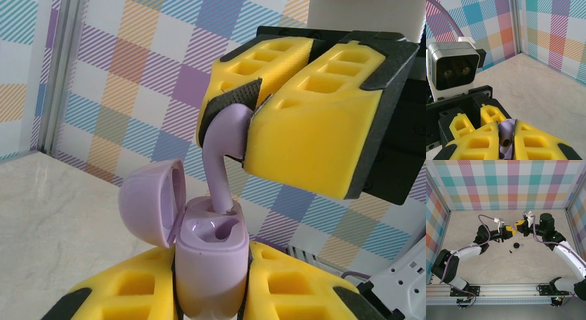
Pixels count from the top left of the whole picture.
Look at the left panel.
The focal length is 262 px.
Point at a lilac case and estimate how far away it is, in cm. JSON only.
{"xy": [210, 266], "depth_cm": 6.1}
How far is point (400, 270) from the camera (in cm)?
35.9
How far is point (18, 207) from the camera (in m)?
0.478
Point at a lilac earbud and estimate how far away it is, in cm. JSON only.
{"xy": [222, 147], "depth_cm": 7.4}
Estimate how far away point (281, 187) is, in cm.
68.4
